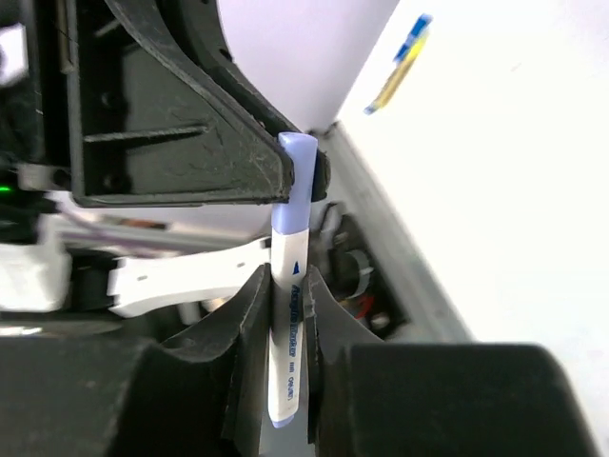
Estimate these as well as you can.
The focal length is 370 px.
- Please report the distance between the lens and the point at (530, 235). Give it in mm.
- About 328 millimeters.
- does the point at (574, 90) sit closer to the lens than the point at (172, 374) does
- No.
- is the point at (406, 203) nearer to camera compared to the point at (466, 278)
- No.
- Work out how far the point at (277, 374) is from the camera's viewpoint. Give it in mm.
- About 141 millimeters.
- Find the distance between the point at (553, 348) and the camera. Give it in mm.
- About 303 millimeters.
- Distance between the point at (553, 348) and the point at (574, 90) please
Give it in mm.
- About 215 millimeters.
- Could you tell me how far apart the point at (530, 235) and the point at (172, 374) really are (mm)?
- About 357 millimeters.
